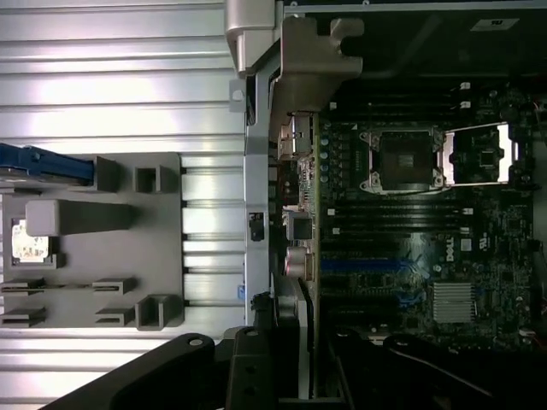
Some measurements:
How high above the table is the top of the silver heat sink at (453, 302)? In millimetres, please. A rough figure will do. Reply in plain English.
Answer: Its top is 25 mm up.
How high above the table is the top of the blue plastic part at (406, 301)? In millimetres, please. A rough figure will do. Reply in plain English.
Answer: Its top is 22 mm up.
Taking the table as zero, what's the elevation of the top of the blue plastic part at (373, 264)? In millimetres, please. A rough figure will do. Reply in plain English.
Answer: It reaches 21 mm.
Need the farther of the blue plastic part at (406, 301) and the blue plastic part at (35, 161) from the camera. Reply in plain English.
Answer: The blue plastic part at (406, 301), it's more distant.
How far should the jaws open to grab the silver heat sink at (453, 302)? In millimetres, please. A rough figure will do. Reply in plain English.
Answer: It's about 45 mm across.
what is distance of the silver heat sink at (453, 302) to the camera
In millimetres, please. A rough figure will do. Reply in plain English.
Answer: Approximately 367 mm.
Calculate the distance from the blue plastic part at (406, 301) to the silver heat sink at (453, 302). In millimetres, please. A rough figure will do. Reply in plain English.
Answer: It comes to 50 mm.
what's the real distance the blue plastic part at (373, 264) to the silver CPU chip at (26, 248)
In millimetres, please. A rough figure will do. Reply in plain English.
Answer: Looks like 398 mm.
